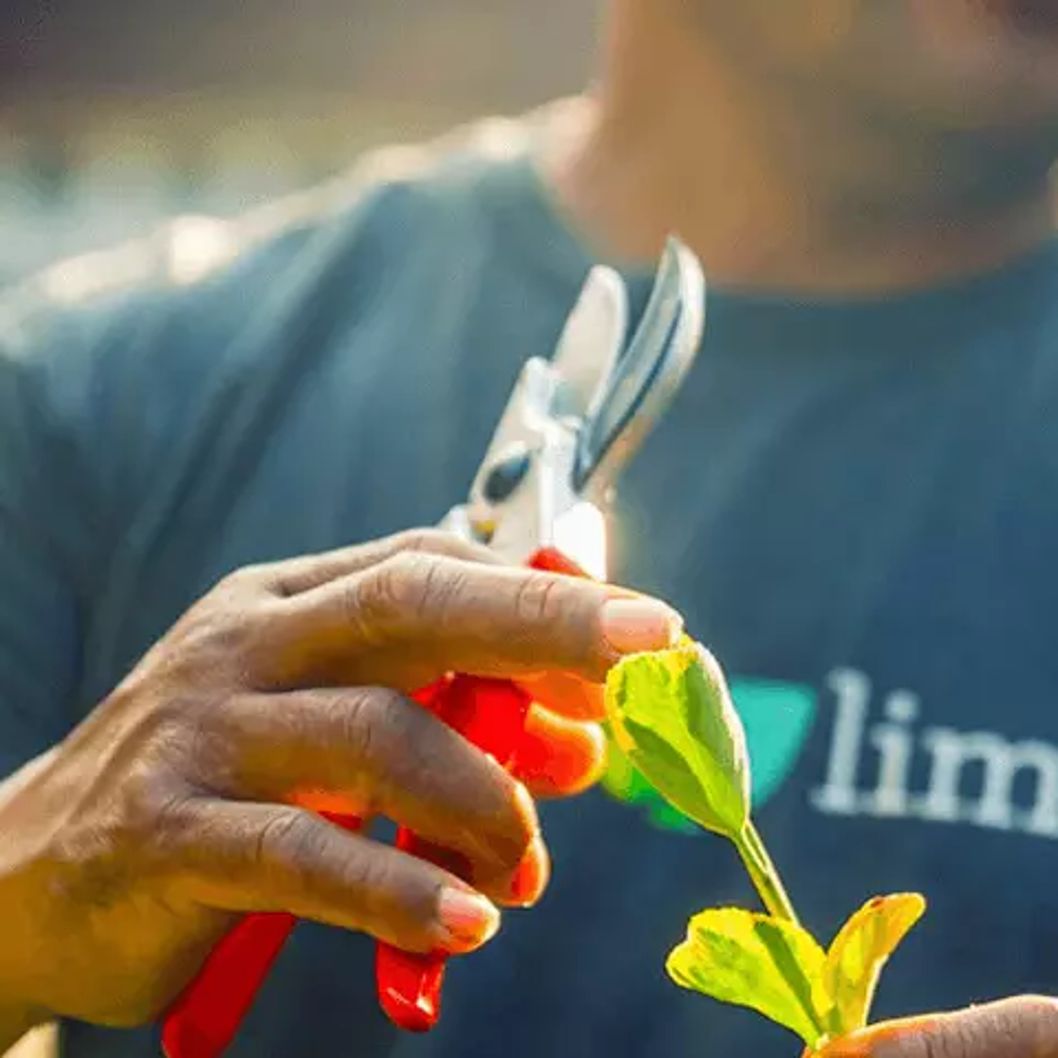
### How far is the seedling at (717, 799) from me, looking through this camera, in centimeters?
50.9

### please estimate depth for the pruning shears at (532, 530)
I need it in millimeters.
615

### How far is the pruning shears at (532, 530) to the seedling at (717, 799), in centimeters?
12.5

